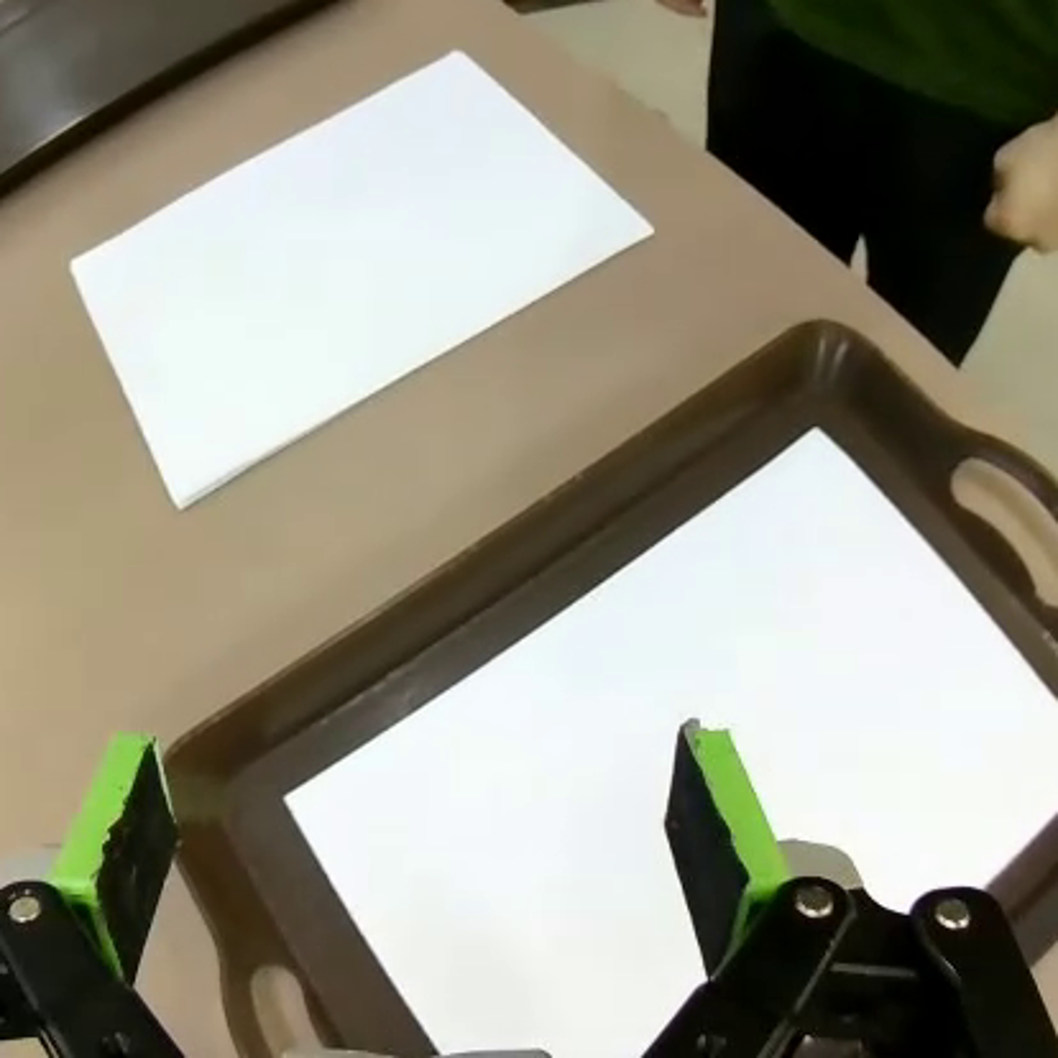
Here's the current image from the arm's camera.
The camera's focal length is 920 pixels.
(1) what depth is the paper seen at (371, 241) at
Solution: 52.1 cm.
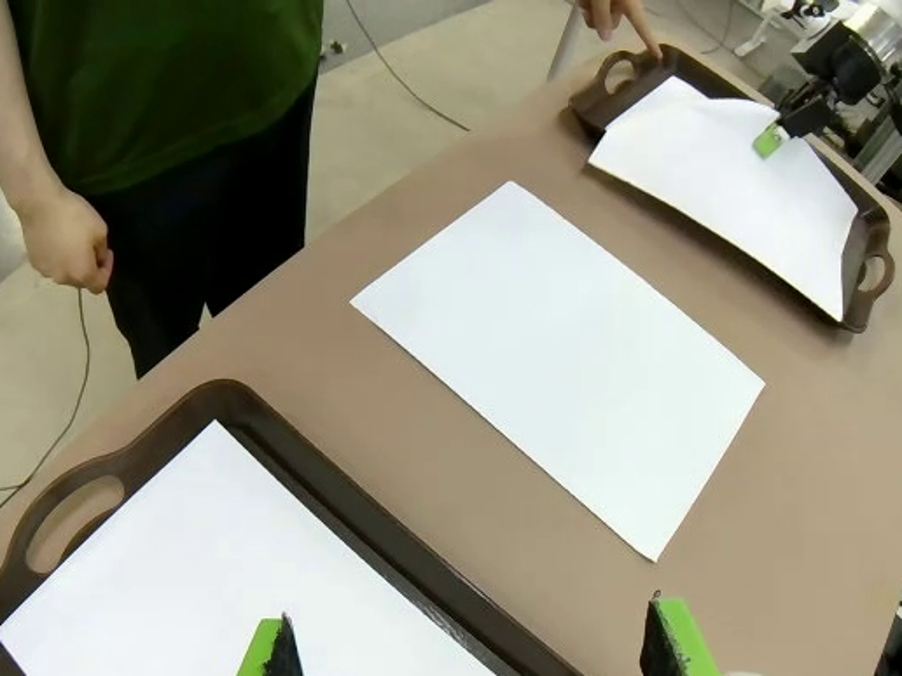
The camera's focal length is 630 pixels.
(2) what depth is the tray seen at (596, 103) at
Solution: 61.9 cm.
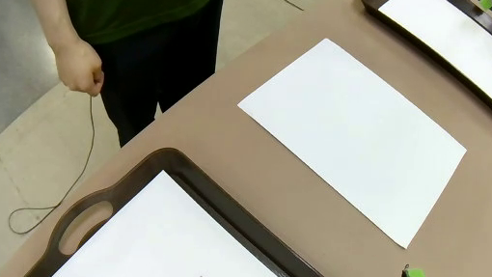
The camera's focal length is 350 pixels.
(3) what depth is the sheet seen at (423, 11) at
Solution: 64.6 cm.
